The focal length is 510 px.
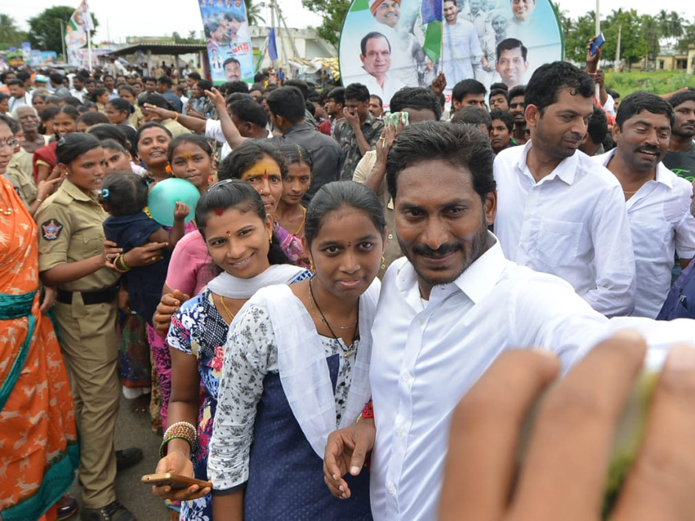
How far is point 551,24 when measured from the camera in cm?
595

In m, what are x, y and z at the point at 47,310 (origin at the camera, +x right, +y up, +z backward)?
(-1.66, -0.28, -2.80)

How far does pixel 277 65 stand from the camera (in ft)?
62.1

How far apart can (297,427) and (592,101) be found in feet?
6.74

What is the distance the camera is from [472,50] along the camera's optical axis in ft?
21.5

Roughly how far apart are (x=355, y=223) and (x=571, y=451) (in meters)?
1.25

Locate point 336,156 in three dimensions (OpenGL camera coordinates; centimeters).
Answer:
(-9, 86, -422)

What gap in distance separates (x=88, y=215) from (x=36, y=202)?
1.02 meters

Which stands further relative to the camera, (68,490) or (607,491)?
(68,490)

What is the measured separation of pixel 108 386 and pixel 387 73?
5562 mm

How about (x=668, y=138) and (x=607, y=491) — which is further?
(x=668, y=138)

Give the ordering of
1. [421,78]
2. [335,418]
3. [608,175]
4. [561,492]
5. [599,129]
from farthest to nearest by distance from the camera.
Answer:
[421,78] → [599,129] → [608,175] → [335,418] → [561,492]

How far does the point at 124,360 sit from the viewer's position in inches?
151

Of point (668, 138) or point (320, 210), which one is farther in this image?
point (668, 138)

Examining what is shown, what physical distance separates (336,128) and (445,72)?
73.1 inches

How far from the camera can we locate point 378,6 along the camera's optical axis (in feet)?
22.3

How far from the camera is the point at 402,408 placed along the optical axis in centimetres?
127

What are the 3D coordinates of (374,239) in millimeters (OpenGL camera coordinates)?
(84, 66, -1579)

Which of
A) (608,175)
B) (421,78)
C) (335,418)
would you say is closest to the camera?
(335,418)

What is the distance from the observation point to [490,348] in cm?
116

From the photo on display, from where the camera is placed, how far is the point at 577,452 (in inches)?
12.3

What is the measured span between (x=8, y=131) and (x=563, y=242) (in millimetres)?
3132

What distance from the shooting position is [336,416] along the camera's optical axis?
5.04ft
